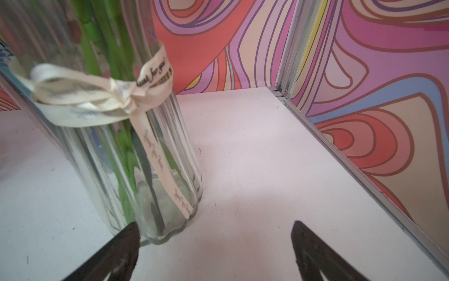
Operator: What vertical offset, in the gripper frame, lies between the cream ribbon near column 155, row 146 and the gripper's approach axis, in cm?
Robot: up: 3.9 centimeters
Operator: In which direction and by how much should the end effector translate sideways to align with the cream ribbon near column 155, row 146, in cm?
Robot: left: 4.0 centimeters
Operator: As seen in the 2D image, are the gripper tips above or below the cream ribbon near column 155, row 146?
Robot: below
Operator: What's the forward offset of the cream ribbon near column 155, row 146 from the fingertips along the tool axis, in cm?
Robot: about 2.7 centimeters
